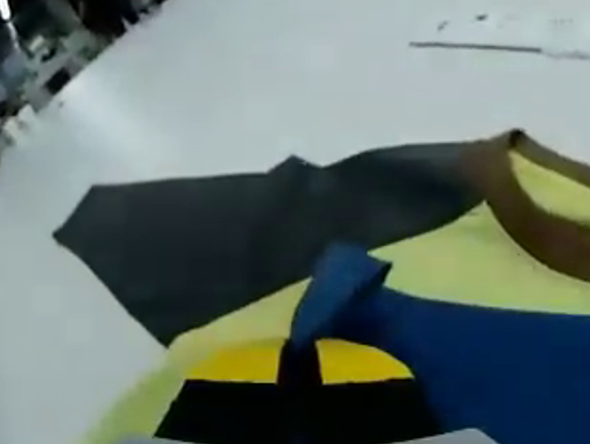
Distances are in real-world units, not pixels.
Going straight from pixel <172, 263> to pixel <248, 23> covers 45.6 centimeters.
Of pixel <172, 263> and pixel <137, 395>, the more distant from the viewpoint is pixel <172, 263>.
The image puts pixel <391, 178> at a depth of 21.7 centimeters.
